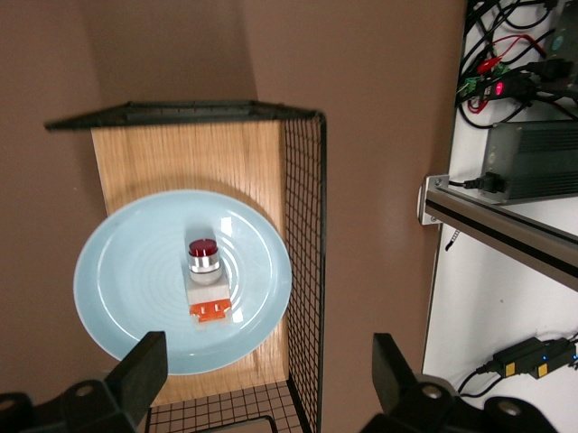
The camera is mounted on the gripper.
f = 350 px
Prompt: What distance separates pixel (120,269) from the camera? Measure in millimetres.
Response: 304 millimetres

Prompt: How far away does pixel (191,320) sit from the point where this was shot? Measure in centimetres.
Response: 33.8 centimetres

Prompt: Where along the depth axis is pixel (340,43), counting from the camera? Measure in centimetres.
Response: 44.3 centimetres

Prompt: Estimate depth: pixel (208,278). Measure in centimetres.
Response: 31.8 centimetres

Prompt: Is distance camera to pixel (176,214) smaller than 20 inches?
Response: Yes

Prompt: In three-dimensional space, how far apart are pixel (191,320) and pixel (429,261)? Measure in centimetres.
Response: 42.1 centimetres

